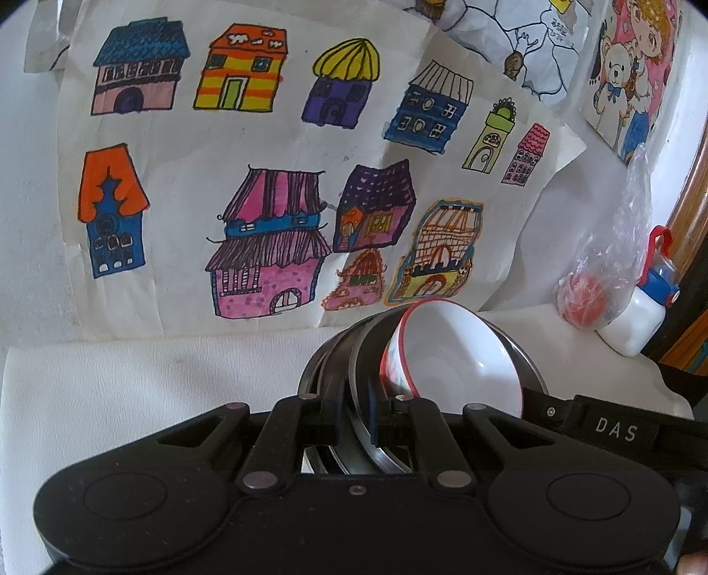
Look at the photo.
The house drawing near (275, 177) — depth in inches?
I'd say 7 in.
What's the depth of the white table near (133, 389) in this frame in inches?
About 6 in from the camera.
In this picture, how far from the camera is pixel (515, 402) in inches?
It's roughly 7 in from the lens.
Need to know if the metal plates near (359, 436) is further from the camera than pixel (628, 296). (yes/no)
no
How do pixel (625, 174) and pixel (328, 111) compare, which is closer to the camera?
Pixel (328, 111) is the nearer one.
Depth to pixel (175, 473), please. (in inches)
About 2 in.
